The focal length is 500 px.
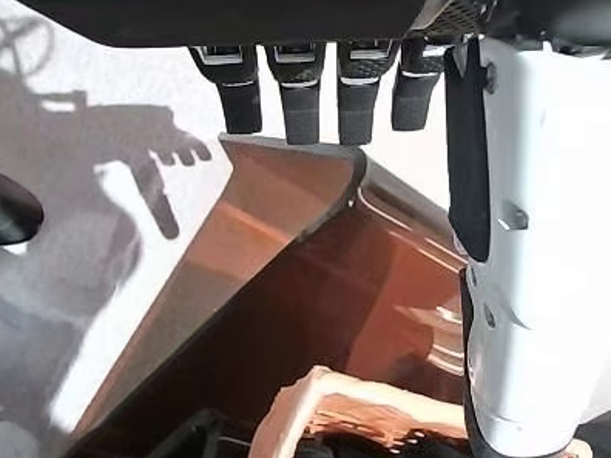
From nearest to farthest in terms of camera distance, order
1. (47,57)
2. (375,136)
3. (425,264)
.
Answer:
(425,264), (47,57), (375,136)

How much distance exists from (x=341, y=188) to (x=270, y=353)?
0.552 feet

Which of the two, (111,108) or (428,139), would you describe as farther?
(428,139)

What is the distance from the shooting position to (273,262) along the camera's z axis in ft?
1.061

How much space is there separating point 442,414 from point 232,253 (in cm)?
40.8

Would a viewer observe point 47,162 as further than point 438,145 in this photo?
No

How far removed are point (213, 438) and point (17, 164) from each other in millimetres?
371

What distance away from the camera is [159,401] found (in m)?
0.433

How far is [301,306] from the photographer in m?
0.365

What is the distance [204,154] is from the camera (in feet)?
1.995

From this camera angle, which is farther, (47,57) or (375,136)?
(375,136)

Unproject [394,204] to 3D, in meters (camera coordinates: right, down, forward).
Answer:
(0.052, -0.015, 0.292)

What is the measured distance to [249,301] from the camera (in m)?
0.347

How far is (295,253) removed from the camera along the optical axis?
1.028 feet

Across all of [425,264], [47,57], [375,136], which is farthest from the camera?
[375,136]

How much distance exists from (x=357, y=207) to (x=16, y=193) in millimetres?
377

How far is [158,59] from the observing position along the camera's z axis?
22.65 inches

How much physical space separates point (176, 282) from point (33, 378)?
166 millimetres

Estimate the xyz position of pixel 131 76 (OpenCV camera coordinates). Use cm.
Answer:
(-19.8, -17.5, 56.1)

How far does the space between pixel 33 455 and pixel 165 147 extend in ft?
1.140

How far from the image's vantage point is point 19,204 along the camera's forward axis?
49.2 cm

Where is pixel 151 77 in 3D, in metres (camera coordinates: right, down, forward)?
(-0.179, -0.176, 0.572)

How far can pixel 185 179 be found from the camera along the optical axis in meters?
0.599
